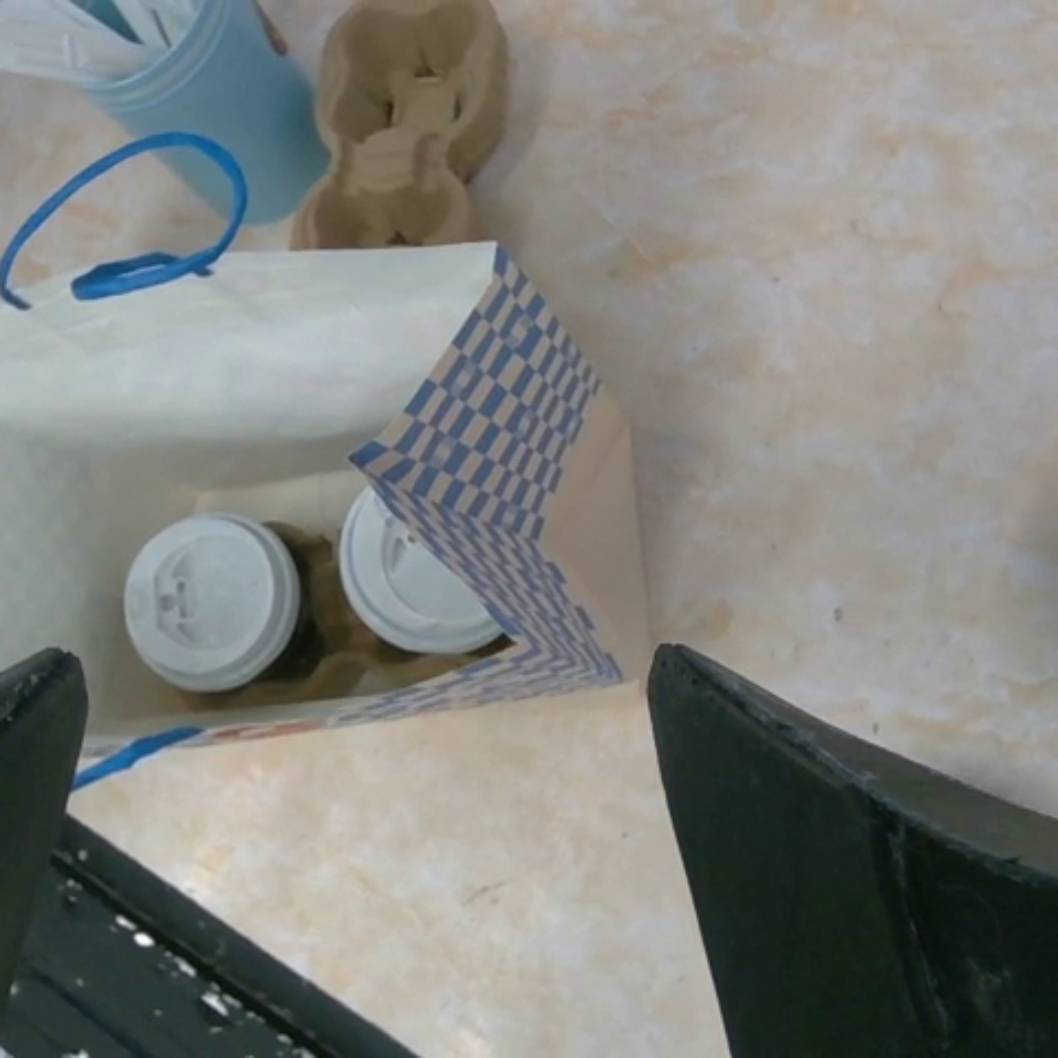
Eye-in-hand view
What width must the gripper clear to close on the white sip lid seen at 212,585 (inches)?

3.5

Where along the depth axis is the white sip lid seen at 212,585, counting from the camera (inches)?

18.6

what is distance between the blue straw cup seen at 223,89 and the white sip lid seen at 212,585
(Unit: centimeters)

27.7

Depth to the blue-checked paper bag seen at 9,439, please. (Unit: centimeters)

45.7

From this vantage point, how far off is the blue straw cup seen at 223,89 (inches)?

20.7

